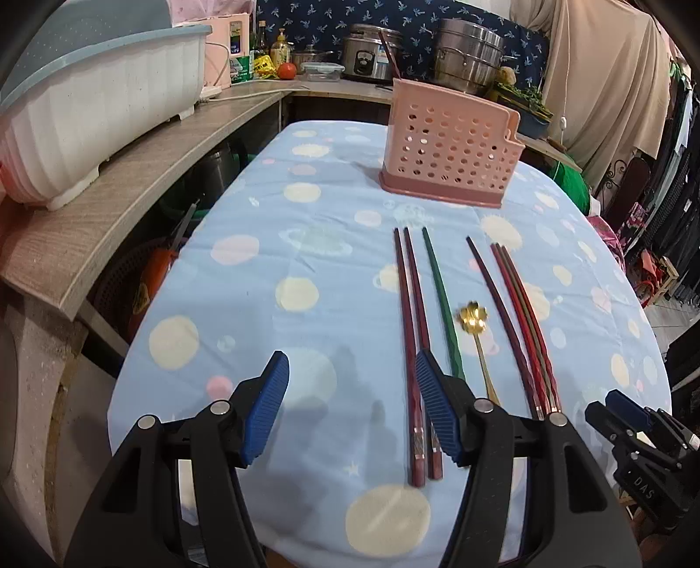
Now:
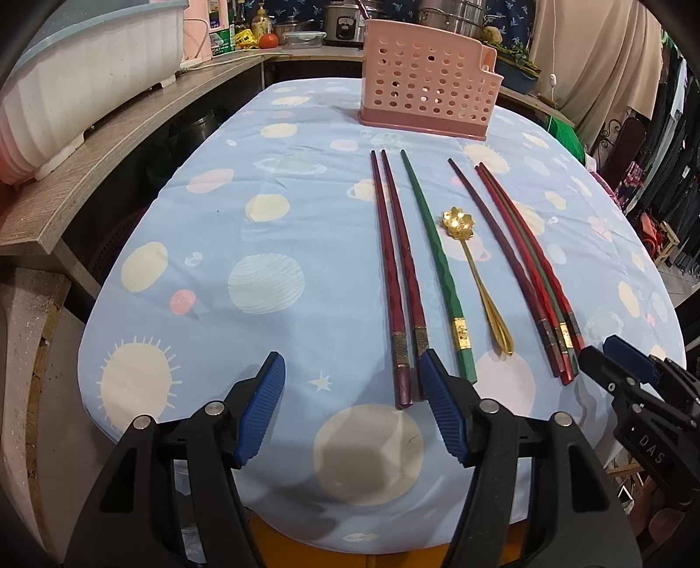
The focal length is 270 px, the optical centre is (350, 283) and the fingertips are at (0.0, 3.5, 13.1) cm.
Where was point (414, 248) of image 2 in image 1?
[433, 344]
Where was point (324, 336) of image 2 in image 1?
[355, 431]
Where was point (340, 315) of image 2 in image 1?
[368, 412]
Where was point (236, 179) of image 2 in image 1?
[262, 252]
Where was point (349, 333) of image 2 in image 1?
[375, 428]
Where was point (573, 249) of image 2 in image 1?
[574, 329]
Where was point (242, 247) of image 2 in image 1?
[274, 337]
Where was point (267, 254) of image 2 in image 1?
[299, 349]
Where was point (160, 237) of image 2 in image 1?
[188, 311]
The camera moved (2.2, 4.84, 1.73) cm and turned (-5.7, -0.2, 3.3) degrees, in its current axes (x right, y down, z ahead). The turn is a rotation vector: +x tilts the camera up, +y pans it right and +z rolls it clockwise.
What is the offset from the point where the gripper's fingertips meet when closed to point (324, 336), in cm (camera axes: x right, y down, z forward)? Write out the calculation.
Match in image 1: (355, 431)
Lens distortion: too large to triangulate
Depth by eye ≈ 14.0 cm
Right of the camera = (x − centre x) × depth ÷ focal length = (324 − 350) × 14.0 ÷ 270 = -1.3 cm
Down from the camera = (y − centre y) × depth ÷ focal length = (336 − 283) × 14.0 ÷ 270 = 2.7 cm
Offset = (right, down, depth) − fingertips = (-1.3, 2.7, 14.0) − (0.0, 3.5, 13.1) = (-1.3, -0.8, 0.9) cm
Between the fingers? maybe
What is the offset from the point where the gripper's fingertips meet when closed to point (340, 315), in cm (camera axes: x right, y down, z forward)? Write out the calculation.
Match in image 1: (368, 412)
Lens distortion: too large to triangulate
Depth by eye ≈ 14.8 cm
Right of the camera = (x − centre x) × depth ÷ focal length = (340 − 350) × 14.8 ÷ 270 = -0.5 cm
Down from the camera = (y − centre y) × depth ÷ focal length = (315 − 283) × 14.8 ÷ 270 = 1.8 cm
Offset = (right, down, depth) − fingertips = (-0.5, 1.8, 14.8) − (0.0, 3.5, 13.1) = (-0.5, -1.7, 1.7) cm
Between the fingers? no
